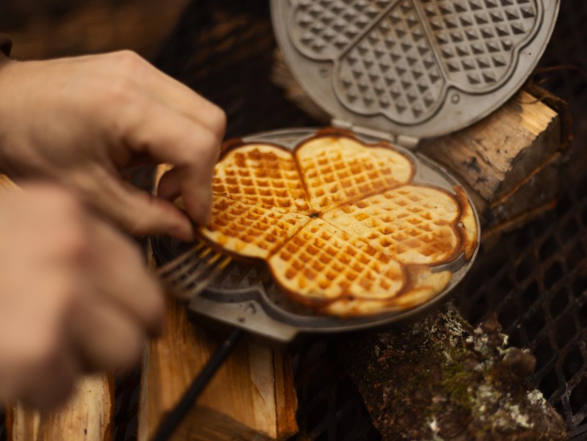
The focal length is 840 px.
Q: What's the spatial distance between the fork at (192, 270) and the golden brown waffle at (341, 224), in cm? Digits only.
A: 9.9
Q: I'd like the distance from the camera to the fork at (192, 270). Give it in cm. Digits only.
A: 49.2
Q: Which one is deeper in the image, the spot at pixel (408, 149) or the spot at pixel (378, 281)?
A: spot at pixel (408, 149)
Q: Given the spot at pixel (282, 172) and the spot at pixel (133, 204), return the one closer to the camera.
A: spot at pixel (133, 204)
